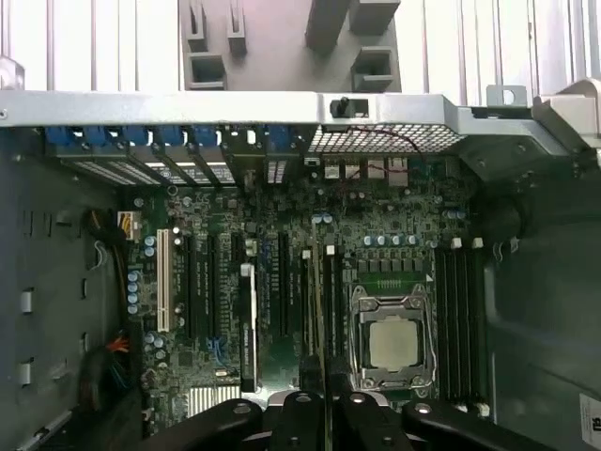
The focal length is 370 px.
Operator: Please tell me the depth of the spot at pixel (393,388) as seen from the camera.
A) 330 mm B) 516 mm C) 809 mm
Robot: A
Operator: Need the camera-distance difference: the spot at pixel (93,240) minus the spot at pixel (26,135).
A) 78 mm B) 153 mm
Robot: A
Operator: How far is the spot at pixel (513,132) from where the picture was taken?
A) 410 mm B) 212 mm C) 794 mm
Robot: B
